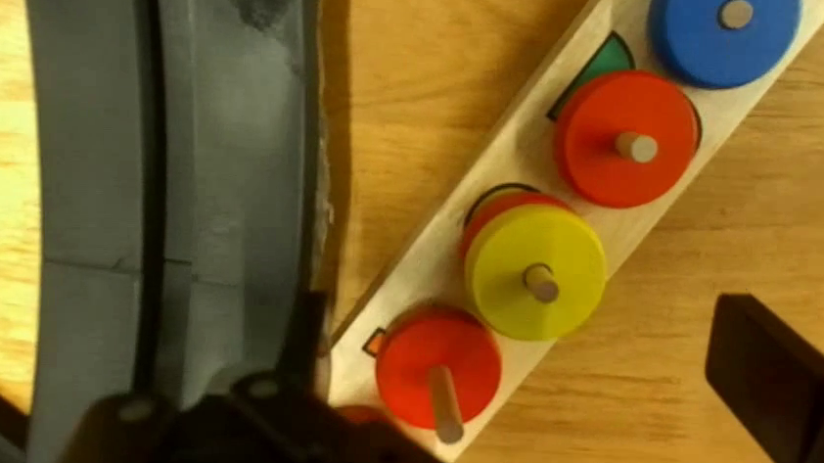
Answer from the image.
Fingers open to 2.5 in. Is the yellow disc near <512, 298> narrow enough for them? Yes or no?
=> Yes.
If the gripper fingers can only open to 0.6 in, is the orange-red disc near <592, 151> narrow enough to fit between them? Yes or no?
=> No.
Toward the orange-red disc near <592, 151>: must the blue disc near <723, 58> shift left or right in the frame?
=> Left.
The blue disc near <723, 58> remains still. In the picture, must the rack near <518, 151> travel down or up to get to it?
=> Up.
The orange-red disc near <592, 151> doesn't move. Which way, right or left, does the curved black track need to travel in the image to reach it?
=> Right.
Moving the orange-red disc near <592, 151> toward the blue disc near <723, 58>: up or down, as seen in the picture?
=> Up.
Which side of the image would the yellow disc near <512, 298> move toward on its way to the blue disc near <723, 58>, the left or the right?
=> Right.
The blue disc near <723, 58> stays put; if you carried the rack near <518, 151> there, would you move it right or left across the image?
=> Right.
